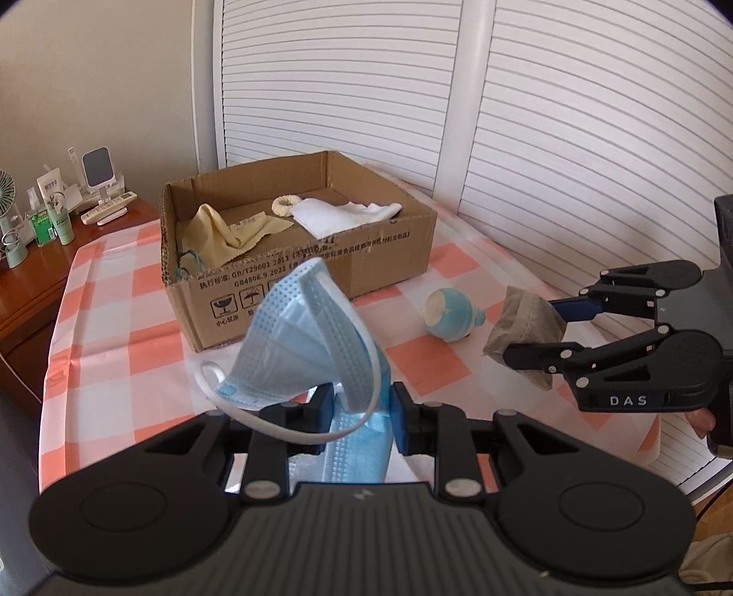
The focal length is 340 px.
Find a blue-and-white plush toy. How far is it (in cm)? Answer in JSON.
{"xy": [451, 317], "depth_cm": 27.7}
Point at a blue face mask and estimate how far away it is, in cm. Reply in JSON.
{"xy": [303, 349], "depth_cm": 12.8}
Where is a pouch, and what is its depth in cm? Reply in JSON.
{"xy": [522, 317], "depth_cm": 21.0}
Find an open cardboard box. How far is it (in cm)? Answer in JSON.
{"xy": [313, 281], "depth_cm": 11.7}
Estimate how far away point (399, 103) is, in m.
0.529
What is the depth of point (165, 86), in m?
0.697
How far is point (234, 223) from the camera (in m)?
0.413
